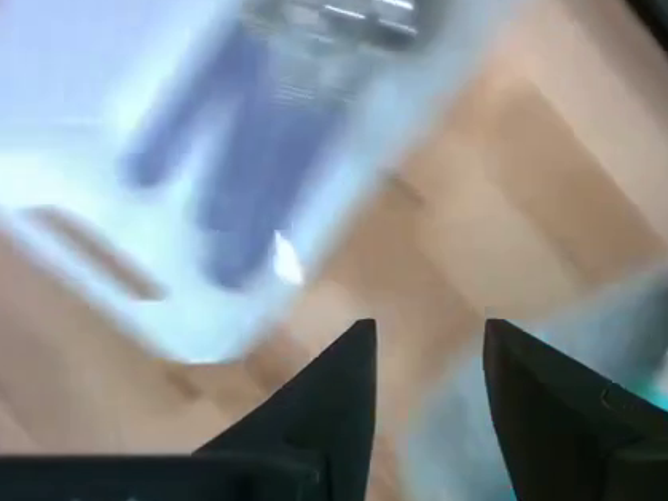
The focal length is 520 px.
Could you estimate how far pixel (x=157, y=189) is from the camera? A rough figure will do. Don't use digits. Twenty-six centimetres
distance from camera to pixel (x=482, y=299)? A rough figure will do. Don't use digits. Twenty-four centimetres
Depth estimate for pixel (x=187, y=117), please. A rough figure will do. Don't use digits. Twenty-five centimetres
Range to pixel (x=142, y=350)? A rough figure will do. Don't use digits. Twenty-seven centimetres
